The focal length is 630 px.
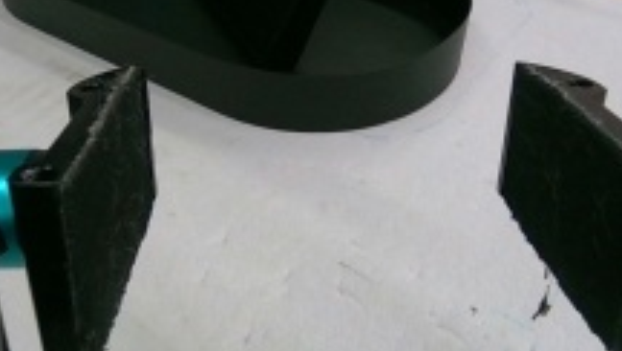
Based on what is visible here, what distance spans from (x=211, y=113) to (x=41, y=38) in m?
0.120

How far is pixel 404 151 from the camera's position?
0.868 feet

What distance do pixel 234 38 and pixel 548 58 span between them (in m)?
0.161

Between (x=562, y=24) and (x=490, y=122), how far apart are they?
108mm

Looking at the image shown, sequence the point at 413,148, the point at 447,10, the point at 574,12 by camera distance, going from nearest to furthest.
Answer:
the point at 413,148, the point at 447,10, the point at 574,12

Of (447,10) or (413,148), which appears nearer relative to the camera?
(413,148)

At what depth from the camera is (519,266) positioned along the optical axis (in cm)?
22.0

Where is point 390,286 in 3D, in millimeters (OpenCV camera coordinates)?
(26, 37, 212)

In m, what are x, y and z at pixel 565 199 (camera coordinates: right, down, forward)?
(0.037, 0.003, 0.093)

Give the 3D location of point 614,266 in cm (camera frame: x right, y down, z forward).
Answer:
(3.9, 1.1, 8.2)

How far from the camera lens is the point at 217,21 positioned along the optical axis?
341mm

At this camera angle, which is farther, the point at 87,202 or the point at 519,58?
the point at 519,58

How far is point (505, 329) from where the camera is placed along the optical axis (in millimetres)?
201

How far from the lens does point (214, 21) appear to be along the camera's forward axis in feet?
1.122

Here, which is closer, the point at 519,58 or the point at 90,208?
the point at 90,208

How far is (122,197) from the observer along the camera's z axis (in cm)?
9.5

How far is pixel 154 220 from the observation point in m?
0.232

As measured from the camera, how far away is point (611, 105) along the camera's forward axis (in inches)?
11.48

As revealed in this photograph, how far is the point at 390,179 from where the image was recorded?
0.251 metres

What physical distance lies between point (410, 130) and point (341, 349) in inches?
4.46

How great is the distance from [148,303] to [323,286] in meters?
0.058

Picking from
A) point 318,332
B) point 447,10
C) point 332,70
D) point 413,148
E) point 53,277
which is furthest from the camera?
point 447,10

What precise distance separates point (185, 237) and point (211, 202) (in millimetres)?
19
